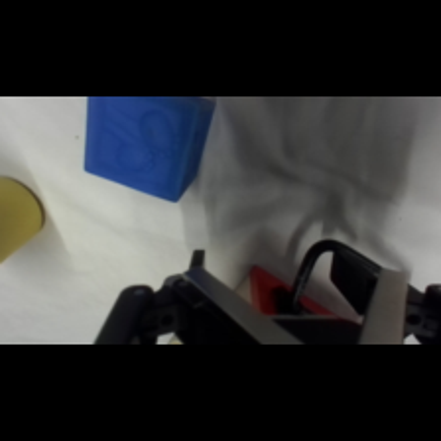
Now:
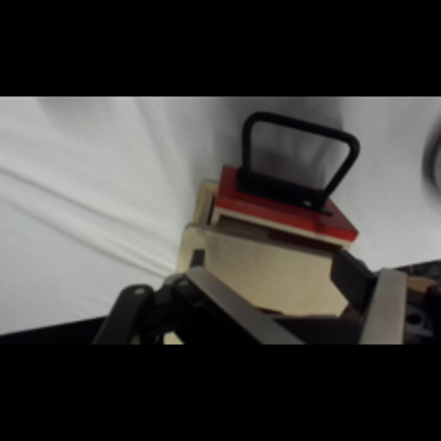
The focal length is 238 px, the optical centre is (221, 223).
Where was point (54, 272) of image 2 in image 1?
out of view
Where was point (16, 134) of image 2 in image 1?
out of view
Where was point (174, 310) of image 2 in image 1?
on the gripper
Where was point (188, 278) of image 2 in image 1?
on the gripper
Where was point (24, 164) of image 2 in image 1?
out of view
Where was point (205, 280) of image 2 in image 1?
on the gripper
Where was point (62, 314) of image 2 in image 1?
out of view
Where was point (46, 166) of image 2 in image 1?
out of view
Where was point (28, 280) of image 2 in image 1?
out of view
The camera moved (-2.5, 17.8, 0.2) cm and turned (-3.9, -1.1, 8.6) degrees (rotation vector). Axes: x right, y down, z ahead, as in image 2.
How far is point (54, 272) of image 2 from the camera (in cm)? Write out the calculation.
Same point in image 1: out of view, so can't triangulate
Depth by eye ≈ 35.7 cm
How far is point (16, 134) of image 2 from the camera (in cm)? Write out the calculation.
Same point in image 1: out of view, so can't triangulate
Depth by eye ≈ 25.9 cm
